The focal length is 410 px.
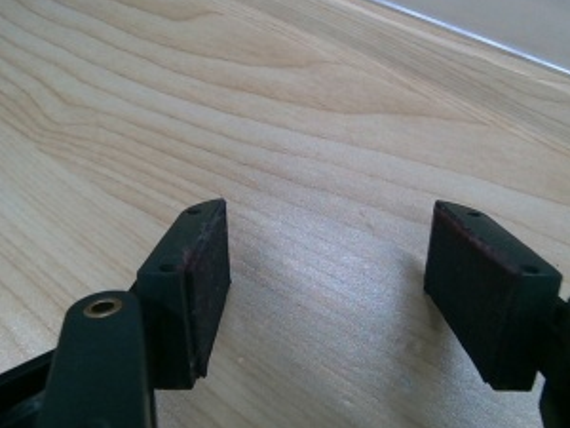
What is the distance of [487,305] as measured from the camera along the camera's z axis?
0.073 metres

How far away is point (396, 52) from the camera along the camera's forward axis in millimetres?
153

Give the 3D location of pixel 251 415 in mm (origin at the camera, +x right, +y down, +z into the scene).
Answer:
(-8, 46, 94)

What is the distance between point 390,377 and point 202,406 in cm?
4.5

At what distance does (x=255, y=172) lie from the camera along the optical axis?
0.420 ft

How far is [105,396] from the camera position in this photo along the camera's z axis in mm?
49

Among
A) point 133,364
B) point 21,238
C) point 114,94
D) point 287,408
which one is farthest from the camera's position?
point 114,94

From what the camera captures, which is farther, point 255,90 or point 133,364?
point 255,90

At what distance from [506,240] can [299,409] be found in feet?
0.192

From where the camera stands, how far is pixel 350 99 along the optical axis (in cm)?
14.2

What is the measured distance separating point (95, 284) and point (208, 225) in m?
0.047

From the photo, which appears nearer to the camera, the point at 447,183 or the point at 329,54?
the point at 447,183

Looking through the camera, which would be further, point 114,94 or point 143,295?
point 114,94

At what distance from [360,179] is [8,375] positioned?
9.7cm

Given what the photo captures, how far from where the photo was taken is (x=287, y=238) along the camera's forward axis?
0.117 metres

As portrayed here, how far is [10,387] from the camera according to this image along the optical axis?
0.201 ft

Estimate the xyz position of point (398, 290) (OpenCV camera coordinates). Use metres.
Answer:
(0.030, 0.020, 0.109)

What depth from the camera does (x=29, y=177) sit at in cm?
12.8

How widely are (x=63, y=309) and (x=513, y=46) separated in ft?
0.562

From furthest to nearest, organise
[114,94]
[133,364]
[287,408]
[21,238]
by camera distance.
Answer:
[114,94], [21,238], [287,408], [133,364]

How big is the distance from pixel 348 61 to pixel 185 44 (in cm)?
6.2

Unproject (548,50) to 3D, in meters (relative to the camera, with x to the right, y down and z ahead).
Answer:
(0.094, -0.058, 0.144)

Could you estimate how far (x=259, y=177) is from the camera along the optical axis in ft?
0.417
